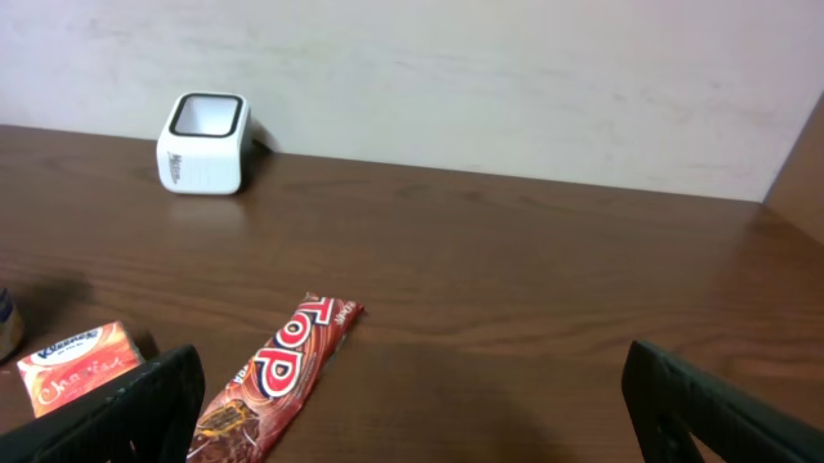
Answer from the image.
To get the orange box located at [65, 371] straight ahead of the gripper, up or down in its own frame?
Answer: Down
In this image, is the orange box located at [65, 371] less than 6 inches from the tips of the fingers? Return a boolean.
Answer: False
